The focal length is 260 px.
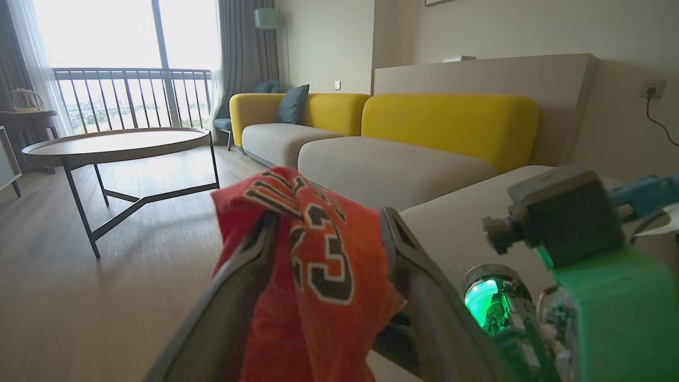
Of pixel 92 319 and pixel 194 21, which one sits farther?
pixel 194 21

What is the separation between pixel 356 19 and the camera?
235.7 centimetres

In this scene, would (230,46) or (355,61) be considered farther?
(230,46)

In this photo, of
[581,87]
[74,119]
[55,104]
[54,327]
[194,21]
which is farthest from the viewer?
[194,21]

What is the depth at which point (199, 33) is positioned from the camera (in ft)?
10.059

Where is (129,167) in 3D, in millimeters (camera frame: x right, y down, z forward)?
(-1892, -140, 2319)

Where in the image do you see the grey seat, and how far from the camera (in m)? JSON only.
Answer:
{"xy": [461, 223], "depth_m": 0.610}

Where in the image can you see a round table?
(116, 141)

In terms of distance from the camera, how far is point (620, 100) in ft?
4.012

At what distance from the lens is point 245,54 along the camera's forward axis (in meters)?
3.255

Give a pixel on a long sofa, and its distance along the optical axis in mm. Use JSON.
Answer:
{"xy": [451, 121], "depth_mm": 1428}

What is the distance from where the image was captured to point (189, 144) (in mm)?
1203

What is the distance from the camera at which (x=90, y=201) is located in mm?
1604

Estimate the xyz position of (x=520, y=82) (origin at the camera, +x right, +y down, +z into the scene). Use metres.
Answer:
(0.984, -0.539, 1.364)

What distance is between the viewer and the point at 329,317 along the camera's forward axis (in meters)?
0.095

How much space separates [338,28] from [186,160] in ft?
6.503

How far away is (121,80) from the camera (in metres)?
2.685

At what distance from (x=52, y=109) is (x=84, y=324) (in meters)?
2.507

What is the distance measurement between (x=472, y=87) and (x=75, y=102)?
11.528 ft

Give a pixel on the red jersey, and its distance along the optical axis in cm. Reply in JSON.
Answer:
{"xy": [318, 286], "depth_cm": 9.6}

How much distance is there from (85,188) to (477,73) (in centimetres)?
276.1

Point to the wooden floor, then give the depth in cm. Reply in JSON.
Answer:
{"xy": [106, 302], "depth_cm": 85.4}
